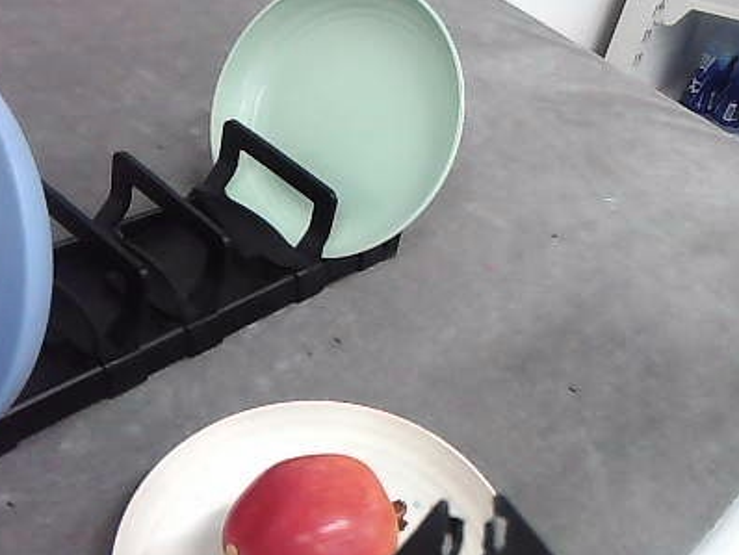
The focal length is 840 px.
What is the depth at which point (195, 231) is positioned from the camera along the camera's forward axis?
52.7 centimetres

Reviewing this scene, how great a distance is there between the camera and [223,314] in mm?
543

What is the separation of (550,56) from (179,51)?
1.458 ft

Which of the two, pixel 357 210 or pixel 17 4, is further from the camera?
pixel 17 4

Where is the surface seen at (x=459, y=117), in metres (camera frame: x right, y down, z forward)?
(0.060, -0.105, 0.559)

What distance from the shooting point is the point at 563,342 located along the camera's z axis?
61.8 centimetres

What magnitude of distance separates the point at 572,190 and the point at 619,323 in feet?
0.616

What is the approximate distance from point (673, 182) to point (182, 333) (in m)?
0.549

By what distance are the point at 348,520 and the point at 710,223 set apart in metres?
0.562

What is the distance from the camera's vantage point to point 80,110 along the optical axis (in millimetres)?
723

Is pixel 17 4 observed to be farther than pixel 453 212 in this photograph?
Yes

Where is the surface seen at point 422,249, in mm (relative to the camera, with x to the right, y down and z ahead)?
(42, -22, 673)

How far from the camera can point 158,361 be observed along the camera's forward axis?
521mm

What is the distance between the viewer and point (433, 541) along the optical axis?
4.26 inches

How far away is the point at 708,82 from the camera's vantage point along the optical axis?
179.8 cm

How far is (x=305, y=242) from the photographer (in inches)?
23.32

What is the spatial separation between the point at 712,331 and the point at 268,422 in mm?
385

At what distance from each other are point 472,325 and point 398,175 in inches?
4.77

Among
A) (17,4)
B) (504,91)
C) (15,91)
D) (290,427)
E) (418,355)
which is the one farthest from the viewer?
(504,91)

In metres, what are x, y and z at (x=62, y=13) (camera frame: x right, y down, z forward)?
(-0.280, -0.242, 0.838)

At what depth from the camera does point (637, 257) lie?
2.383 feet

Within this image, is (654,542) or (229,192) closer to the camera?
(654,542)

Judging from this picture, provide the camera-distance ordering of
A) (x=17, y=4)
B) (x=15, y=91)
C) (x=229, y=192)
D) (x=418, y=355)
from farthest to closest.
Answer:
(x=17, y=4)
(x=15, y=91)
(x=229, y=192)
(x=418, y=355)
